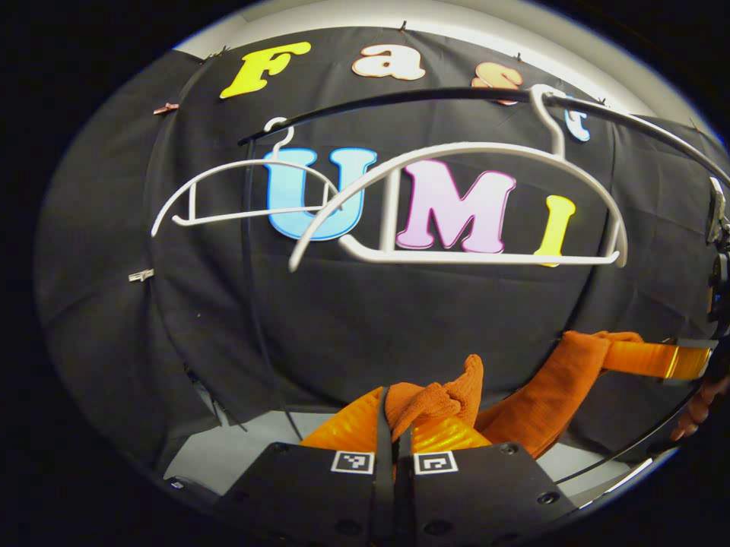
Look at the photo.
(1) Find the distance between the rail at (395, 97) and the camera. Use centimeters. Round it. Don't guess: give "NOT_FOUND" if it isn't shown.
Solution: 20 centimeters
